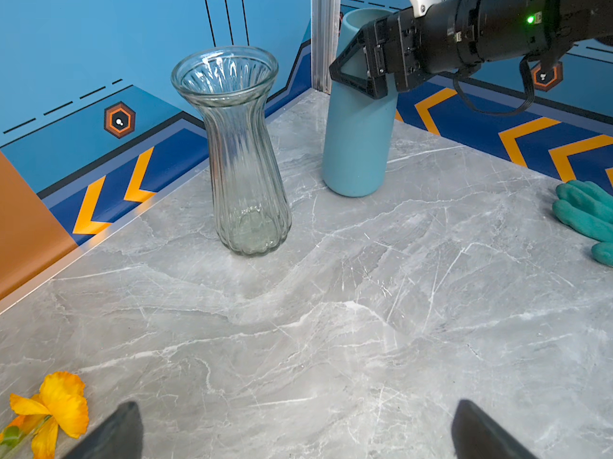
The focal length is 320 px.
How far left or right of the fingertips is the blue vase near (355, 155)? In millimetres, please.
right by 84
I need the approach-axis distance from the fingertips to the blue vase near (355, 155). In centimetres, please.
37.6
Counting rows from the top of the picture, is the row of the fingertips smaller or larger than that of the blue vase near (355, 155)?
larger
